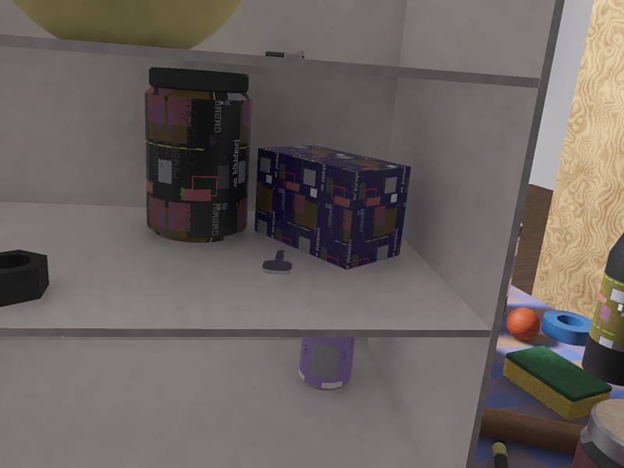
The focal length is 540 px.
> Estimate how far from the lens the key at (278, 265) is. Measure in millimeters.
405 millimetres
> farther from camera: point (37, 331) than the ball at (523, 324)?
no
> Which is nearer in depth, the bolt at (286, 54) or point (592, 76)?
the bolt at (286, 54)
